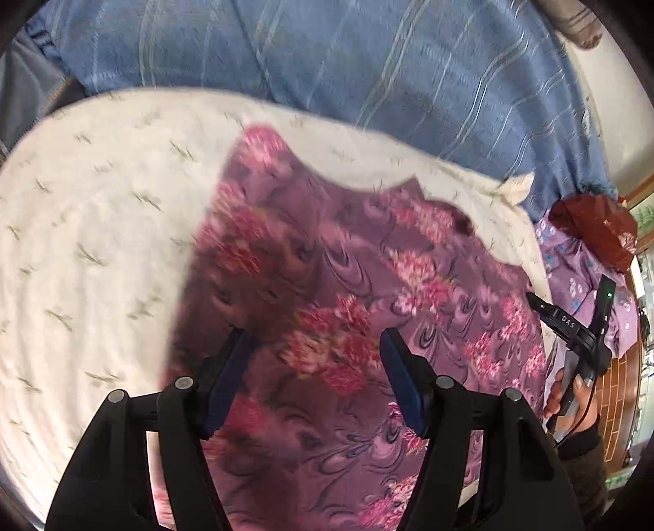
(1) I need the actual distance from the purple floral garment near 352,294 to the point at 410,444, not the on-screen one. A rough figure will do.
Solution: Looks like 0.12m.
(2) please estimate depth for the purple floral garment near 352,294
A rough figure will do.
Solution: Looks like 0.17m.
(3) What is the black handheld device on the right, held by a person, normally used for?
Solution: Gripping and picking things up
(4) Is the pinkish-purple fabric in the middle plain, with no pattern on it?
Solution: No, it has a floral pattern.
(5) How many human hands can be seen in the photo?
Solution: There is one hand visible.
